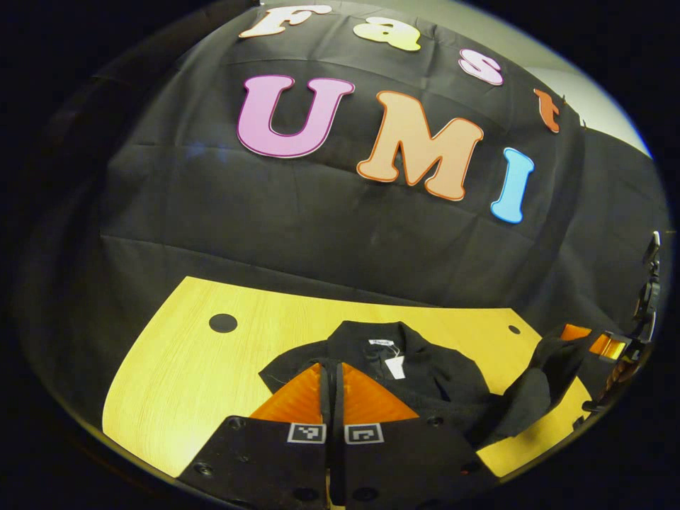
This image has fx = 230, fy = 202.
how far away is the white tag at (394, 367) from the camera in this shot 34.4 cm
distance from camera to the yellow wooden bench at (186, 376)? 20.6 cm
What's the camera's distance to the spot at (212, 291)? 40.8 cm
How far is the spot at (419, 212) from me, looking through this camera? 58.7 cm
The spot at (446, 380) and the spot at (281, 367): distance? 29.0 cm
For my depth test, please say which of the spot at (218, 149) and the spot at (281, 367) is the farther object. the spot at (218, 149)
